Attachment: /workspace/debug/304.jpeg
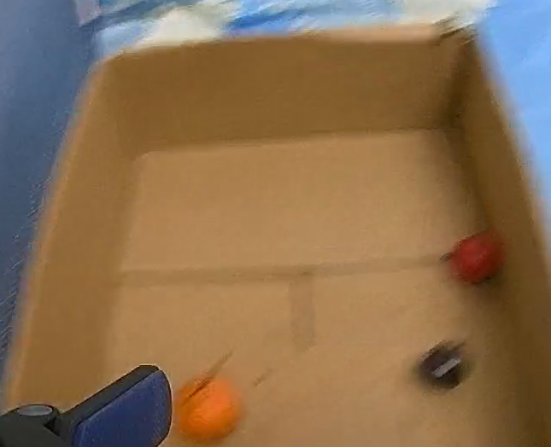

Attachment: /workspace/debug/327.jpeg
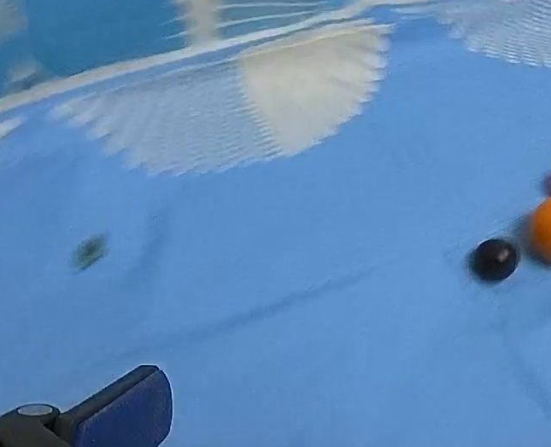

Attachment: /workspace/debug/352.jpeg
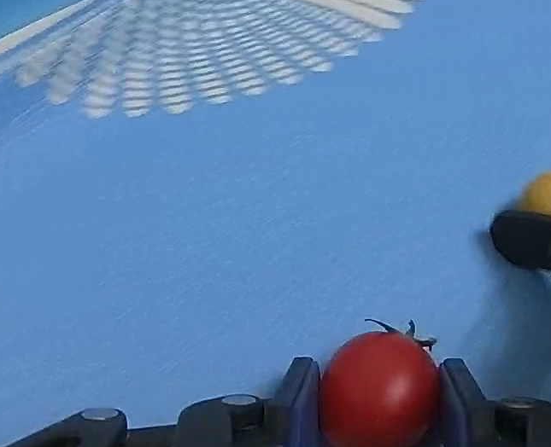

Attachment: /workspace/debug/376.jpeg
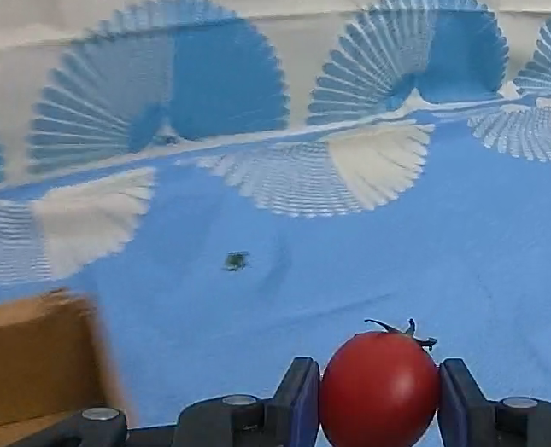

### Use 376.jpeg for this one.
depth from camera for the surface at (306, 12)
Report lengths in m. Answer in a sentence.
The surface at (306, 12) lies at roughly 0.643 m from the camera.

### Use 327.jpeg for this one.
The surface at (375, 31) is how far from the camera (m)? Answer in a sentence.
The range from the camera to the surface at (375, 31) is 0.501 m.

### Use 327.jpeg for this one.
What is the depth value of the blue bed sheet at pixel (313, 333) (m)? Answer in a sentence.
In camera coordinates, the blue bed sheet at pixel (313, 333) has a depth of 0.333 m.

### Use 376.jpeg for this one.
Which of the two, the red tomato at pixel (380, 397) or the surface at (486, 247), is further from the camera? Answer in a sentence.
Of the red tomato at pixel (380, 397) and the surface at (486, 247), the one sitting further away is the surface at (486, 247).

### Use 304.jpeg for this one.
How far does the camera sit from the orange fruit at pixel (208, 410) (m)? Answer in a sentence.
The distance between the lens and the orange fruit at pixel (208, 410) is 0.359 m.

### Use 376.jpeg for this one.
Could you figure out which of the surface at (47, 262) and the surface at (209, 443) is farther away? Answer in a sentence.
When the surface at (47, 262) and the surface at (209, 443) are compared by camera distance, the farther is the surface at (47, 262).

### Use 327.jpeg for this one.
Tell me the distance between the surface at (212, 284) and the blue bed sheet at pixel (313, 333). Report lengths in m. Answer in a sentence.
Taking depth into account, the surface at (212, 284) and the blue bed sheet at pixel (313, 333) are 0.065 m apart.

